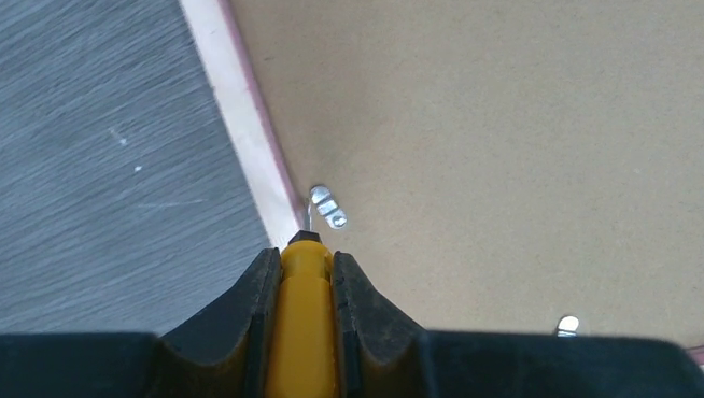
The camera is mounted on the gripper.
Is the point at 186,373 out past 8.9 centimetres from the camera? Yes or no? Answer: no
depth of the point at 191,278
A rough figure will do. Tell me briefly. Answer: Roughly 24 centimetres.
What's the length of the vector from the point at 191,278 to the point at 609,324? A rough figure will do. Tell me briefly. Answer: About 21 centimetres.
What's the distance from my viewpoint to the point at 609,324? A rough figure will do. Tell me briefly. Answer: 23 centimetres.
